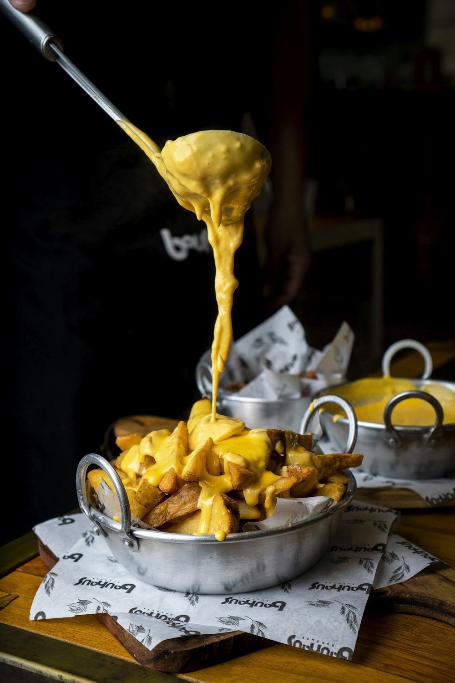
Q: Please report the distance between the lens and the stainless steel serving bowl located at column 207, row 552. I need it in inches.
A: 27.3 inches
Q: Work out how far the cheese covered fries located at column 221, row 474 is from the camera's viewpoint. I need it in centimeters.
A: 74.1 centimeters
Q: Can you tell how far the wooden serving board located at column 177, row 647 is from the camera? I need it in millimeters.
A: 667 millimeters
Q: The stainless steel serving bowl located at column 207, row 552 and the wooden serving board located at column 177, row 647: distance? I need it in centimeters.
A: 6.5 centimeters
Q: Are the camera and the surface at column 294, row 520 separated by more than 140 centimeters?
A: nope
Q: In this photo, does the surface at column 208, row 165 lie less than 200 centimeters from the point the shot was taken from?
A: yep
